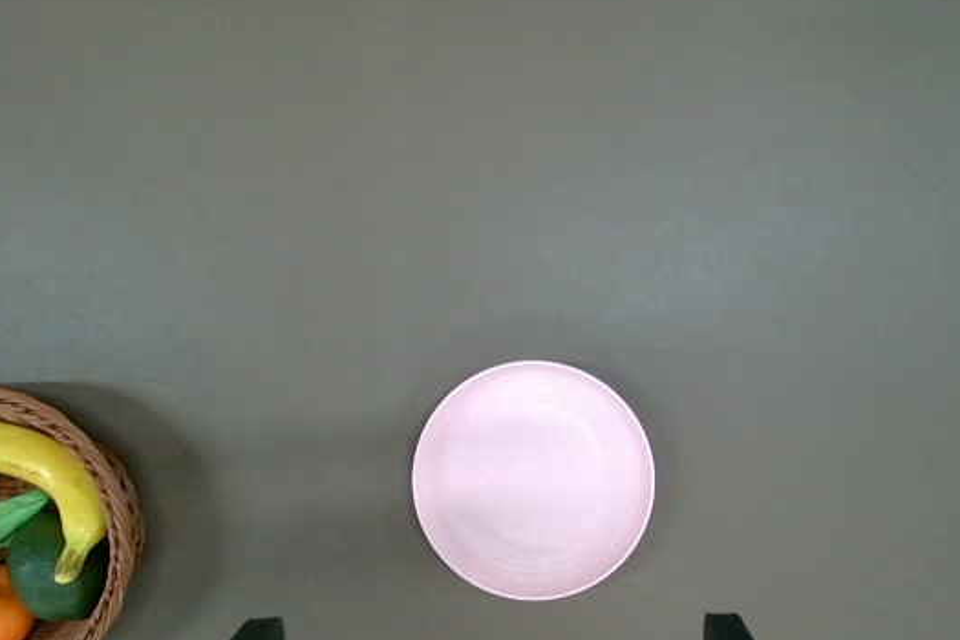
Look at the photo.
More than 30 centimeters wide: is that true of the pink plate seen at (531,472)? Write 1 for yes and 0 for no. 0
